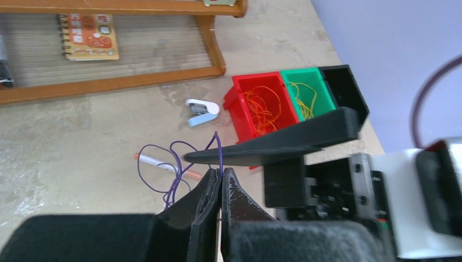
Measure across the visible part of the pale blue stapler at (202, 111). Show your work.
Real span ≈ 5.4 cm
Edges: (192, 112), (219, 110)
Span in pixels = √((219 - 192)² + (112 - 110)²) = 27 px
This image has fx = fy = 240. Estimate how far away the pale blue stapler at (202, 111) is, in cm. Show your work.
Distance from the camera = focal length × real span / span in pixels = 240 × 5.4 / 27 = 48.0 cm
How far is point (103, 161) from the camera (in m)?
0.387
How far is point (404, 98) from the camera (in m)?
0.650
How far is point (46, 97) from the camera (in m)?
0.361
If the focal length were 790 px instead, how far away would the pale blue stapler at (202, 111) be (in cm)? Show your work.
Distance from the camera = focal length × real span / span in pixels = 790 × 5.4 / 27 = 158.0 cm
